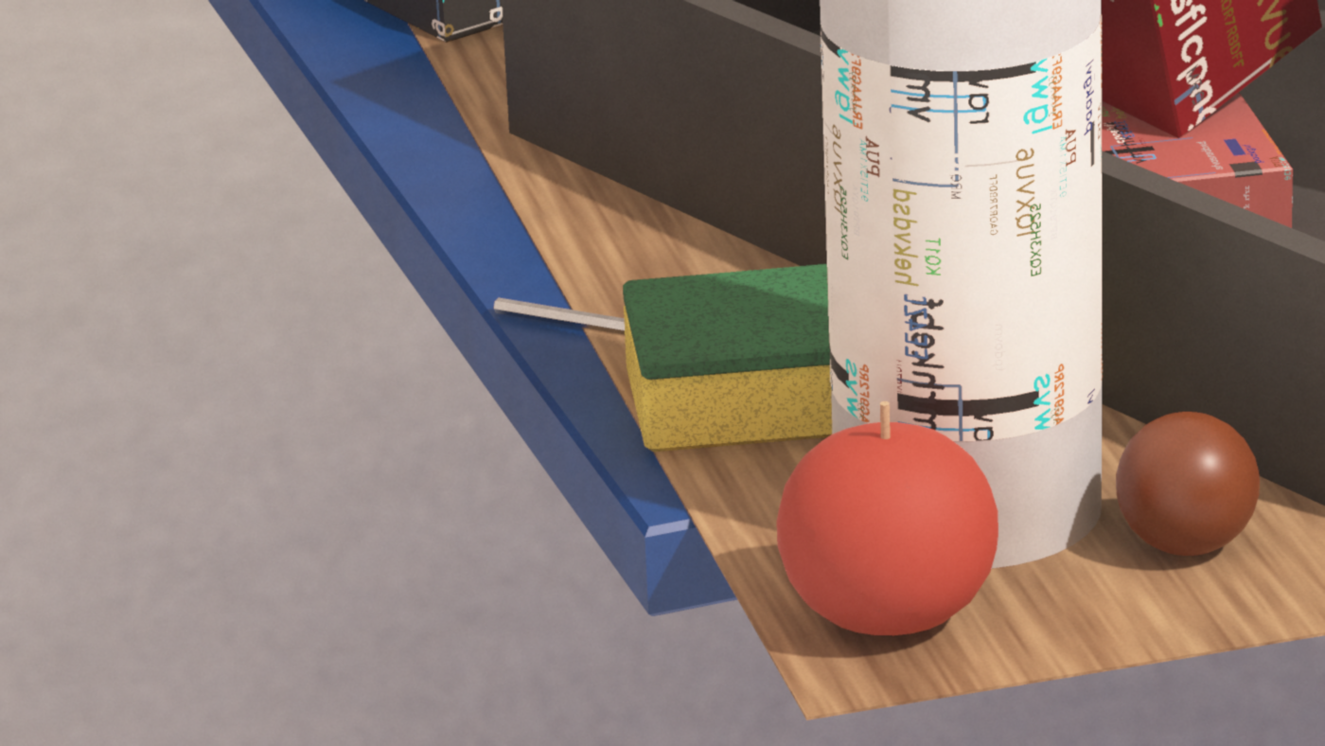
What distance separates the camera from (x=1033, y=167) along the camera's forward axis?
53.61 inches

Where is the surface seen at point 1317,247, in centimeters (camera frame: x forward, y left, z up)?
(141.4, -18.3, 3.5)

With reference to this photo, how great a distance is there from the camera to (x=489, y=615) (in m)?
2.71

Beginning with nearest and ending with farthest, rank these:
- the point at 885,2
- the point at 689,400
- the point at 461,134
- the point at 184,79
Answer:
1. the point at 885,2
2. the point at 689,400
3. the point at 461,134
4. the point at 184,79

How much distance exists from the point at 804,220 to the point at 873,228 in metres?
0.21

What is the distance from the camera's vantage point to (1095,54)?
1370 millimetres

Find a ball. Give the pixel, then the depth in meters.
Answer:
[1187,484], 1.389 meters

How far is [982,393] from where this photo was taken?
4.550 ft

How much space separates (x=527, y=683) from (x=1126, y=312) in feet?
3.92

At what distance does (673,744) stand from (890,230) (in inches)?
48.30

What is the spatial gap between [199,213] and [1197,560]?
6.061 ft

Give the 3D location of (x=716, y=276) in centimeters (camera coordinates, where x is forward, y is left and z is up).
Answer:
(152.0, -1.6, 2.9)

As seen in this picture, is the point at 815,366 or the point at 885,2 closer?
the point at 885,2

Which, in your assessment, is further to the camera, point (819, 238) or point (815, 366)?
point (819, 238)

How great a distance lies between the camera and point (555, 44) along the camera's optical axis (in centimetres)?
166.3

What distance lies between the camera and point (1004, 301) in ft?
4.51

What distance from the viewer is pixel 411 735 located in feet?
8.52

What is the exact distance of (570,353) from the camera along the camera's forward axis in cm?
154.8
